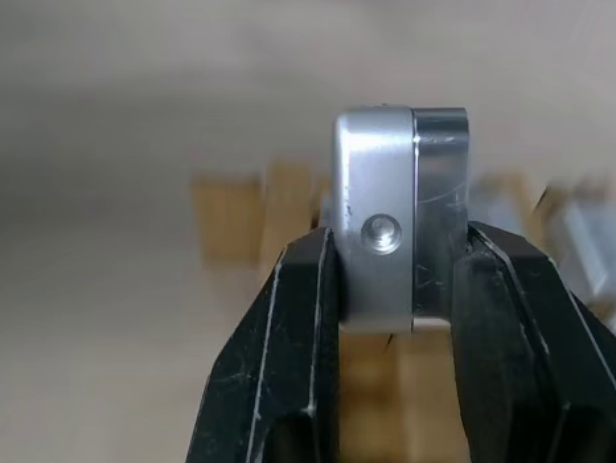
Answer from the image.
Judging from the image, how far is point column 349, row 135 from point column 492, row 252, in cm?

Best guess: 3.1 centimeters.

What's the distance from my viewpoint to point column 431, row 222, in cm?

The depth is 8.9 centimeters.

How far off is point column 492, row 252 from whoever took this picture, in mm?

Estimated at 81 millimeters.

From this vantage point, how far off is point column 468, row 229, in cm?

The depth is 9.1 centimeters.

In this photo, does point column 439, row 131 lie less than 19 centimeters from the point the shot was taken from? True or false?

true

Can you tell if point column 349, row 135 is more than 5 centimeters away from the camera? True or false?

true

